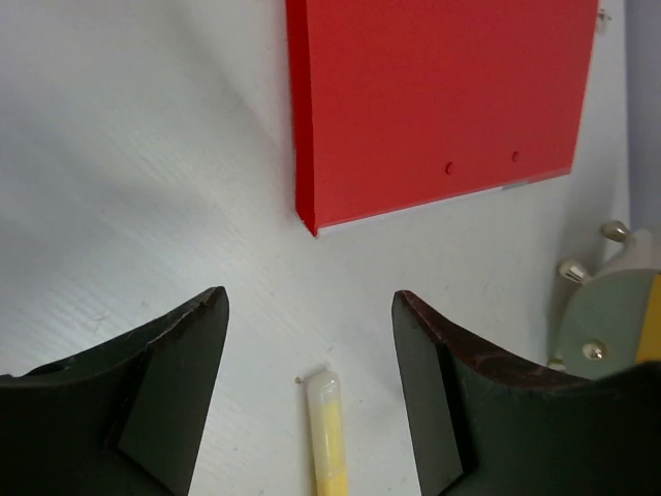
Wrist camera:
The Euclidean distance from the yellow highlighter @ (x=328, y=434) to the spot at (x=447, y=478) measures 20.9 centimetres.
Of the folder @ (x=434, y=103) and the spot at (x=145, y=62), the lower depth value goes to the spot at (x=145, y=62).
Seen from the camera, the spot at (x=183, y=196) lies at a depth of 18.8 centimetres.
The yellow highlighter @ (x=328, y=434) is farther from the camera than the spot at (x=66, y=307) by 10.7 centimetres.
